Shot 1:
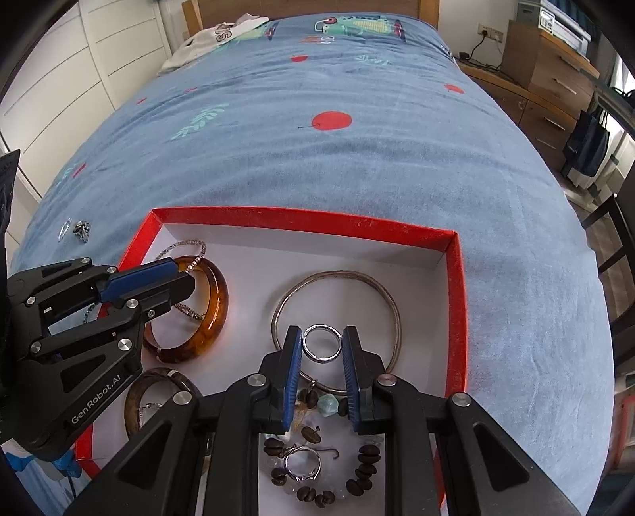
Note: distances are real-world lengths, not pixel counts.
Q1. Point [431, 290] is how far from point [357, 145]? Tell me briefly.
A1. Close to 0.149 m.

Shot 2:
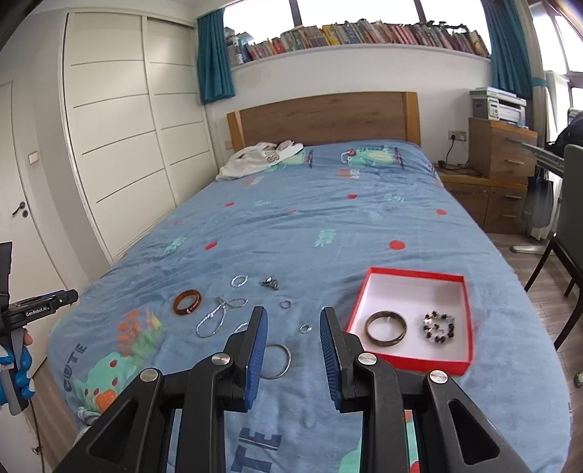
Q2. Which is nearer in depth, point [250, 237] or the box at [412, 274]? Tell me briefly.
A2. The box at [412, 274], by the look of it.

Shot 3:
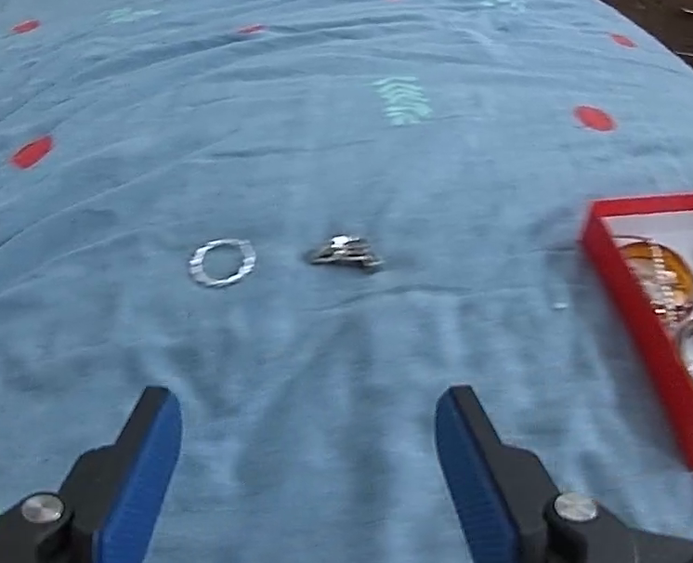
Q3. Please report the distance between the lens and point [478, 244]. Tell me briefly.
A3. Maybe 0.390 m.

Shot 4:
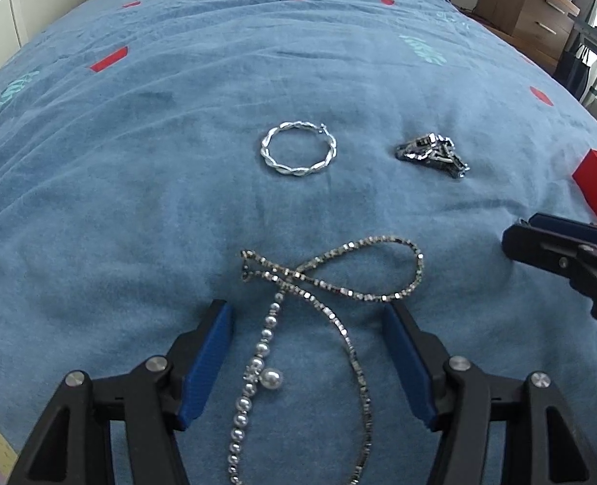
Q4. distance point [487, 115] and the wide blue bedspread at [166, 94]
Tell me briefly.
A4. Close to 0.253 m.

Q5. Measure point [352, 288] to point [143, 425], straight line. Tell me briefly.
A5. Roughly 0.086 m.

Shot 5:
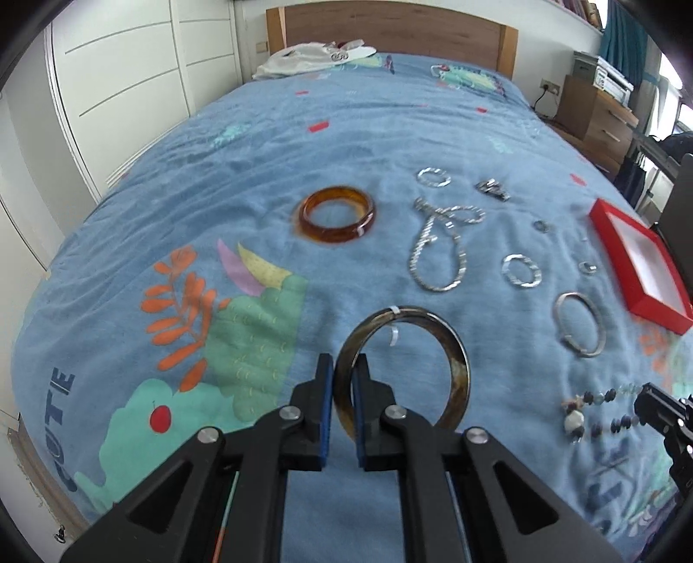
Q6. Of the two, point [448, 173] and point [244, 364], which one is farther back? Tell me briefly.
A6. Point [448, 173] is the more distant one.

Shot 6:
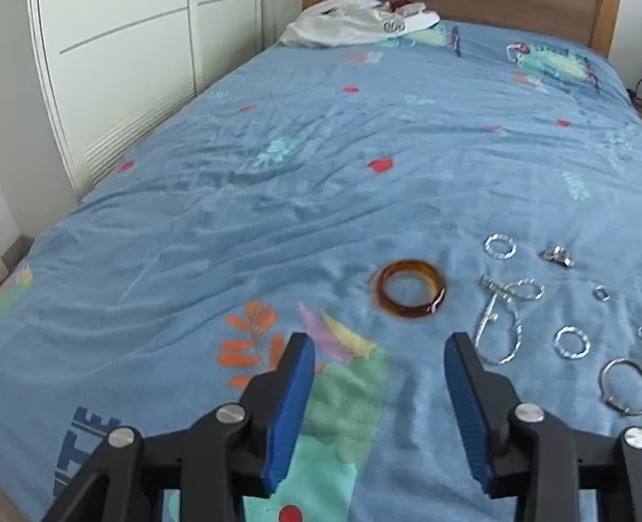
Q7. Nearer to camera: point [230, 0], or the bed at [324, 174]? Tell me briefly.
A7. The closer one is the bed at [324, 174].

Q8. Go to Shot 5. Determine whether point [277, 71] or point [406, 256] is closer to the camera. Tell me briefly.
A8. Point [406, 256] sits closer.

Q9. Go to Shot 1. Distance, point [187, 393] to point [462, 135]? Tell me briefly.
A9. About 0.319 m apart.

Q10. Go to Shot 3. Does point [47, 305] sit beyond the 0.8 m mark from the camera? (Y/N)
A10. N

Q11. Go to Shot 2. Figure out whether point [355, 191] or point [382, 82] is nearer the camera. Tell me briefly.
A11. point [355, 191]

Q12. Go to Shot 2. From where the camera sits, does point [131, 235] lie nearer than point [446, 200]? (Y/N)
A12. N

